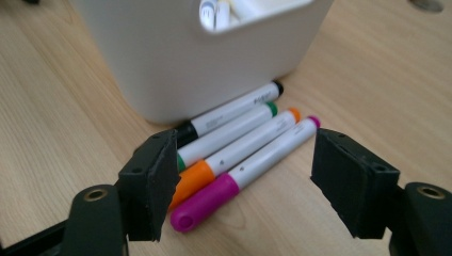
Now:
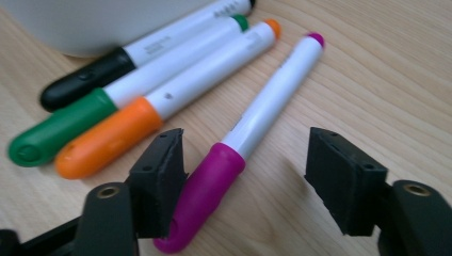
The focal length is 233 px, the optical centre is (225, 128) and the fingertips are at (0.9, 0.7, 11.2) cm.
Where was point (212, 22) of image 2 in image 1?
[252, 107]
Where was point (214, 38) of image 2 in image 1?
[253, 119]
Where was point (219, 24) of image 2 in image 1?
[256, 108]
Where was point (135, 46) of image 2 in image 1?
[199, 120]
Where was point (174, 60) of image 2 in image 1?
[225, 134]
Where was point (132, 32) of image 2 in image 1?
[197, 109]
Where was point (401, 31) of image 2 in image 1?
[388, 122]
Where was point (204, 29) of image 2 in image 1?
[246, 111]
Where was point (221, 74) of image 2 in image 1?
[256, 147]
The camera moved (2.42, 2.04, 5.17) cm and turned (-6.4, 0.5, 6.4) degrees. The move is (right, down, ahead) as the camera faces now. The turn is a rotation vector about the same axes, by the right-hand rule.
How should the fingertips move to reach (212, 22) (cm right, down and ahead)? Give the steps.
Same point in image 1: (252, 107)
Lens distortion: small
With the camera's turn undone = (252, 107) rotated by (6.4, -0.5, -6.4) degrees = (246, 78)
Disparity in y = 78 - 22 = 56 px
Pixels from centre = 78 - 128 = -50 px
Depth = (focal length * move down - pixels from centre * move ahead) / disparity = (233 * 2.04 - (-50) * 5.17) / 56 = (475.32 - (-258.5)) / 56 = 733.82 / 56 = 13.1 cm
Right of the camera = (x - centre x) * depth / focal length = (212 - 225) * 13.1 / 233 = -0.7 cm
Down from the camera = (y - centre y) * depth / focal length = (22 - 128) * 13.1 / 233 = -6.0 cm
Offset = (right, down, depth) - fingertips = (-0.7, -6.0, 13.1) - (0.9, 0.7, 11.2) = (-1.6, -6.7, 1.9) cm
If I closed now, would that point be between the fingertips? no
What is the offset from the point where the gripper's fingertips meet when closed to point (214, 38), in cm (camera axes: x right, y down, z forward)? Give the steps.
Same point in image 1: (253, 119)
Lens distortion: small
With the camera's turn undone = (253, 119) rotated by (6.4, -0.5, -6.4) degrees = (249, 90)
Disparity in y = 90 - 38 = 52 px
Pixels from centre = 90 - 128 = -38 px
Depth = (focal length * move down - pixels from centre * move ahead) / disparity = (233 * 2.04 - (-38) * 5.17) / 52 = (475.32 - (-196.46)) / 52 = 671.78 / 52 = 12.9 cm
Right of the camera = (x - centre x) * depth / focal length = (214 - 225) * 12.9 / 233 = -0.6 cm
Down from the camera = (y - centre y) * depth / focal length = (38 - 128) * 12.9 / 233 = -5.0 cm
Offset = (right, down, depth) - fingertips = (-0.6, -5.0, 12.9) - (0.9, 0.7, 11.2) = (-1.5, -5.7, 1.7) cm
If I closed now, would that point be between the fingertips? no
